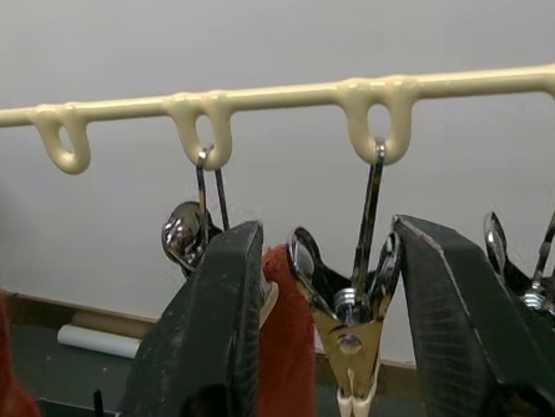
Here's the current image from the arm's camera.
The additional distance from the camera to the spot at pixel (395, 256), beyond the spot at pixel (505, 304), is 34 millimeters.
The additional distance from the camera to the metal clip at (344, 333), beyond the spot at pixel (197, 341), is 54 millimeters.
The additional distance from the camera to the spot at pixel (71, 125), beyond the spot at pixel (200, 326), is 62 millimeters.
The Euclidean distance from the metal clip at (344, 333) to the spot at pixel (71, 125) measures 89 millimeters.
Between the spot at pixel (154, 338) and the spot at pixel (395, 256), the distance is 55 millimeters.
